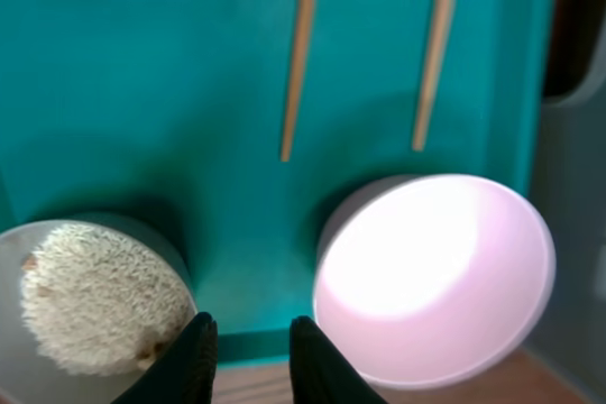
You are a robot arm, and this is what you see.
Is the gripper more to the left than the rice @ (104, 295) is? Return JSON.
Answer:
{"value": false}
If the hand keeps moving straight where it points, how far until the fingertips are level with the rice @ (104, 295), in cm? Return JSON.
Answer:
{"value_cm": 9.8}
